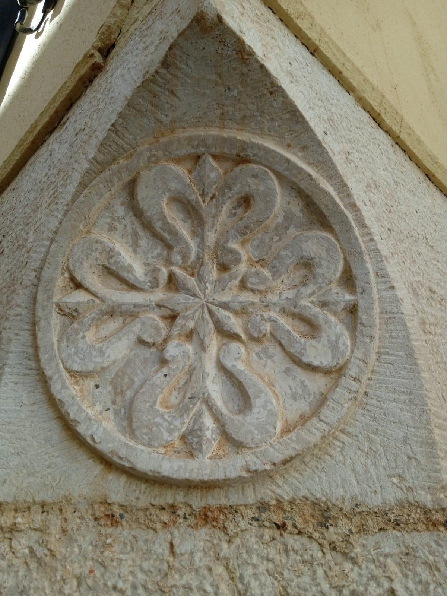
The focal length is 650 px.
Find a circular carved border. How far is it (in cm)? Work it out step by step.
Pixel: (244, 460)
Opposite edges: (191, 481), (229, 133)
Apparent size = √((229 - 191)² + (481 - 133)²) = 350 px
Actual size ≈ 38.4 cm
Distance = focal length × actual size / apparent size = 650 × 38.4 / 350 = 71.3 cm
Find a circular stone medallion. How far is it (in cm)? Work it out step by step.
Pixel: (206, 310)
Opposite edges: (165, 479), (249, 139)
Apparent size = √((249 - 165)² + (479 - 139)²) = 350 px
Actual size ≈ 39.6 cm
Distance = focal length × actual size / apparent size = 650 × 39.6 / 350 = 73.5 cm
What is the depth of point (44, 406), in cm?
71.3
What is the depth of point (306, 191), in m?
0.74
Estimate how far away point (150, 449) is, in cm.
67.6
